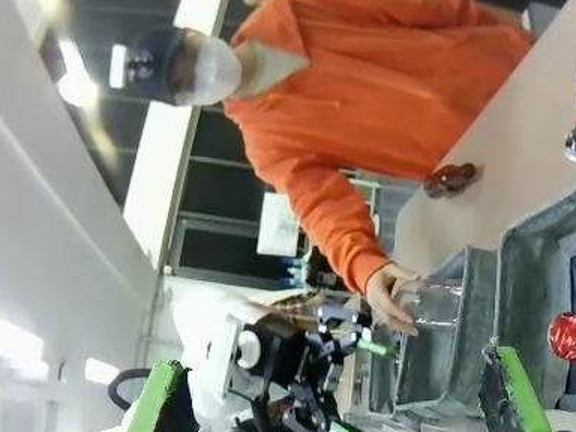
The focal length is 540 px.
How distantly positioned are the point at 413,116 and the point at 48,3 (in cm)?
443.5

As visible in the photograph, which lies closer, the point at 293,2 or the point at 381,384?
the point at 293,2

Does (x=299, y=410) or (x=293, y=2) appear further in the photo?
(x=293, y=2)

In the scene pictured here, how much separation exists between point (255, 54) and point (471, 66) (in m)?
0.444

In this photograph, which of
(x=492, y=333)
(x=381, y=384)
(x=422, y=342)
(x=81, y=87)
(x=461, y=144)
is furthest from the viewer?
(x=81, y=87)

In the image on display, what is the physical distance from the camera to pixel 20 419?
2.806m

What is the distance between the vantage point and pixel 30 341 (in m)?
2.992

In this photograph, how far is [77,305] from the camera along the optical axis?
3708mm

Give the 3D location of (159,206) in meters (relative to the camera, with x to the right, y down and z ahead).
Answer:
(-1.328, -0.106, 5.576)

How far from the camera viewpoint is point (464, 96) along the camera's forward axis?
3.516ft

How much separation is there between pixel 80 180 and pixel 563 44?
3.424 meters

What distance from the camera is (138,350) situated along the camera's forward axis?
5400 millimetres

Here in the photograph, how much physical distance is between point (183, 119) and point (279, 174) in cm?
484.6

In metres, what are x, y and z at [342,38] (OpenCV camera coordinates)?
(0.107, -0.357, 1.059)

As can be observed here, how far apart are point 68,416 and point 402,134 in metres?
3.447

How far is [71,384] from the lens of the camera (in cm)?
363.1

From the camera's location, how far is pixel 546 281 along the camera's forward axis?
1.972 ft

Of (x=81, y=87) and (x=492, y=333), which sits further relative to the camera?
(x=81, y=87)

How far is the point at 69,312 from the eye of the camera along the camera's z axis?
3581 millimetres

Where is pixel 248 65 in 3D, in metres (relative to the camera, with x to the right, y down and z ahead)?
(-0.082, -0.303, 1.076)

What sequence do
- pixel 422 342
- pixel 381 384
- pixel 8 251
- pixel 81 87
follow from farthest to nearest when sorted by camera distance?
1. pixel 81 87
2. pixel 8 251
3. pixel 381 384
4. pixel 422 342

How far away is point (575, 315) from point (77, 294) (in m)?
3.739

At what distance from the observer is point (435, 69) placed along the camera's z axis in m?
1.066
